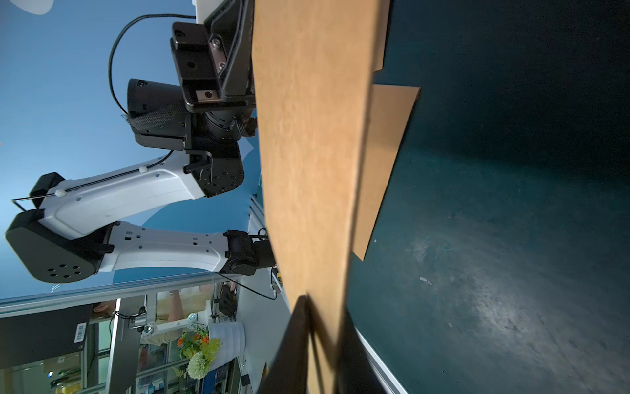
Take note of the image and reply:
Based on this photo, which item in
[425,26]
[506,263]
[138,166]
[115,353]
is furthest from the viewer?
[115,353]

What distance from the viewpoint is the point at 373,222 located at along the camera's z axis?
0.319m

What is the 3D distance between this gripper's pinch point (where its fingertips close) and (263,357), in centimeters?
70.8

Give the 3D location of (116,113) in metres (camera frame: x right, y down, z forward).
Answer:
(-0.543, -0.180, 0.602)

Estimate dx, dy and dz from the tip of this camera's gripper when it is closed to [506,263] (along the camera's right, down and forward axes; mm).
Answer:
(164, 13, 95)

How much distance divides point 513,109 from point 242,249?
0.494 m

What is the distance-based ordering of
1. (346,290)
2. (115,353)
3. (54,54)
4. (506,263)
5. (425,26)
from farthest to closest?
(115,353), (54,54), (425,26), (506,263), (346,290)

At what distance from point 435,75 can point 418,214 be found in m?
0.151

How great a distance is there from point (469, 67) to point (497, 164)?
0.322ft

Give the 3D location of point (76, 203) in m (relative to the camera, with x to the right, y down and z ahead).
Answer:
(-0.313, 0.024, 0.289)

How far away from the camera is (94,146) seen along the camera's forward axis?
1.968 feet

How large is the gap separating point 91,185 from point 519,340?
49.6 centimetres

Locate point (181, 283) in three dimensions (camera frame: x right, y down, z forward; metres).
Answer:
(-0.457, 0.315, 0.754)

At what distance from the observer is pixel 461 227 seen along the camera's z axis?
0.222 metres

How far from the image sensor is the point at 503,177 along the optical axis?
19.6 cm

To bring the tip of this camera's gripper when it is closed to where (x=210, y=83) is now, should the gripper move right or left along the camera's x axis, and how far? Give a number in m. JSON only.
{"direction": "left", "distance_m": 0.097}

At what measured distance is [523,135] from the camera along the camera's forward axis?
0.186 meters

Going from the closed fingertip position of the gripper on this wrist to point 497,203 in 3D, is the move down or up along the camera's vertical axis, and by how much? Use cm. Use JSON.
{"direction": "up", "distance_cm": 3.5}

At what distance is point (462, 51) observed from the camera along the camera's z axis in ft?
0.757

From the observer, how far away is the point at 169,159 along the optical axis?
1.010 feet

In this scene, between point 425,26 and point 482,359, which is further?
point 425,26

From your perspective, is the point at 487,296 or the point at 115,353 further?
the point at 115,353

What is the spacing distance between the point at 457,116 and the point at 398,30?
0.152 m

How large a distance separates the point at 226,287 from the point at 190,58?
103.7 centimetres

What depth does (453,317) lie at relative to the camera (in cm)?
22.4

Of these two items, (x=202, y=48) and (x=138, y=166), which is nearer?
(x=202, y=48)

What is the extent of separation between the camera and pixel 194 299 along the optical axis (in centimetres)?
145.0
